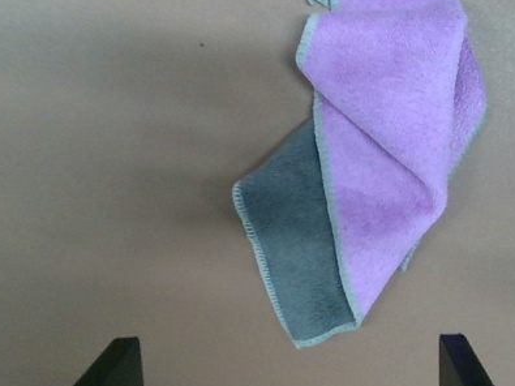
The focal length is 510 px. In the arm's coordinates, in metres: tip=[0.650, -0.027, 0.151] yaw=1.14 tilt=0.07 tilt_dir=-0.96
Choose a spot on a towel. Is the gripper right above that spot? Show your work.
Towel: at (338, 210)
Spot straight below the gripper: (314, 210)
Offset right in the picture: about 0.015 m
Offset up in the picture: about 0.001 m
Picture right, in the arm's axes = (cos(yaw), sin(yaw)) = (cos(1.14), sin(1.14)) = (0.418, 0.909)
Picture up, in the arm's axes = (-sin(yaw), cos(yaw)) = (-0.909, 0.418)
Move = offset right * picture right + offset up * picture up = 0.015 * (0.418, 0.909) + 0.001 * (-0.909, 0.418) = (0.005, 0.014) m
Target = tip + move = (0.650, -0.027) + (0.005, 0.014) = (0.655, -0.013) m
Distance to move = sqrt(0.005^2 + 0.014^2) = 0.015 m
Lined up (within 0.02 m)? 0.015 < 0.02, so yes
